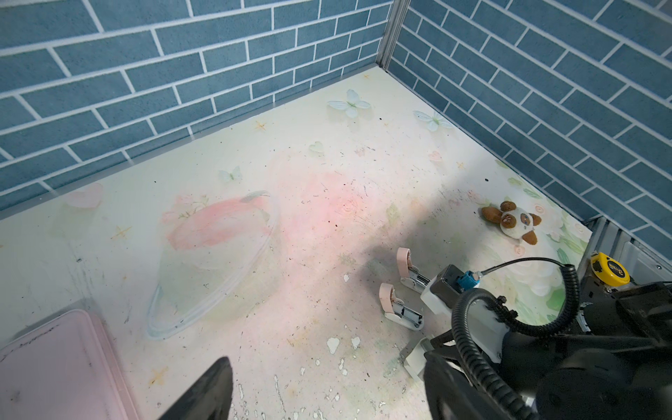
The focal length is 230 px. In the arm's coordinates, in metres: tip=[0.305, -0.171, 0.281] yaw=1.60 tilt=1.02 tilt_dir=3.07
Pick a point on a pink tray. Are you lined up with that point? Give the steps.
Pink tray: at (61, 379)
Where the gripper would land if lowered straight down: (292, 377)
Error right in the picture: about -0.261 m
Error up in the picture: about 0.000 m
Picture right, in the arm's axes = (cos(yaw), sin(yaw)) = (cos(1.60), sin(1.60)) = (-0.029, 1.000)
Picture up, in the arm's axes = (-sin(yaw), cos(yaw)) = (-1.000, -0.029)
Move = error right * picture right + error up * picture up = -0.261 * (-0.029, 1.000) + 0.000 * (-1.000, -0.029) = (0.008, -0.261) m
Goal = tip + move = (0.305, -0.171) + (0.008, -0.261) = (0.313, -0.432) m
Distance to move = sqrt(0.008^2 + (-0.261)^2) = 0.261 m
Lined up (within 0.02 m)? 0.261 >= 0.02, so no
